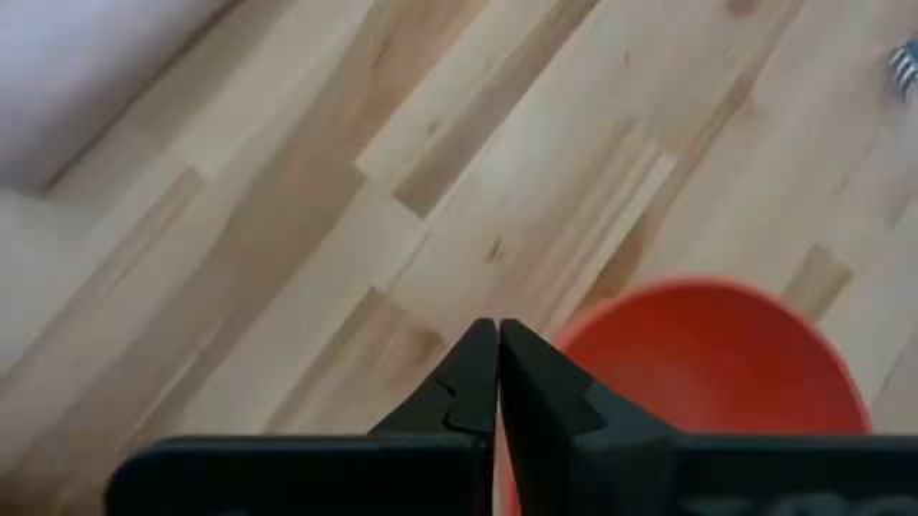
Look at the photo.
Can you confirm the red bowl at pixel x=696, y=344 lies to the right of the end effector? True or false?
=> True.
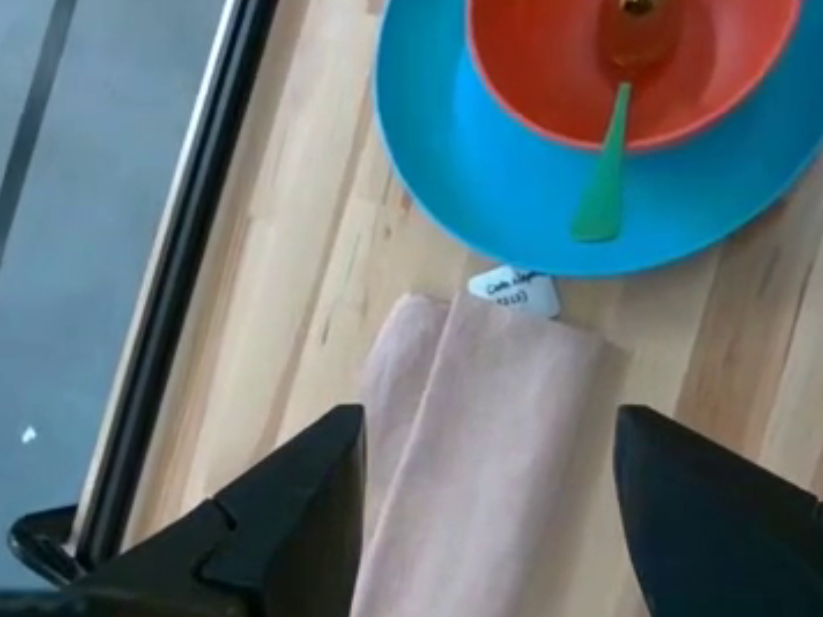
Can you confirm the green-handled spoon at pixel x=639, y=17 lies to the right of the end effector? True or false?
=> True.
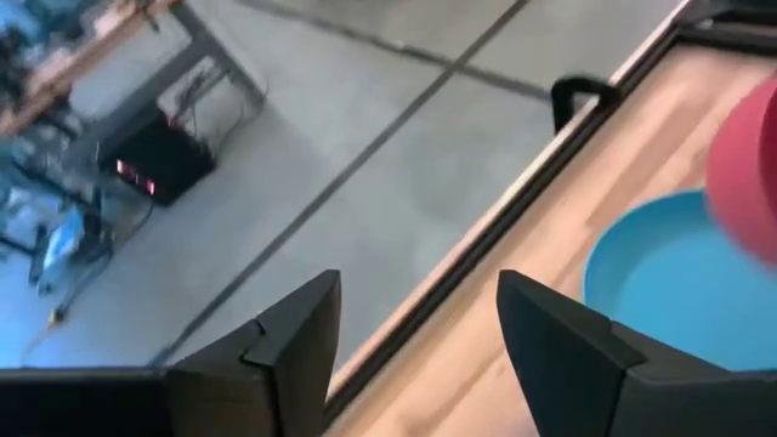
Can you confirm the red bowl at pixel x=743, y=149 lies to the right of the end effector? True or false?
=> True.
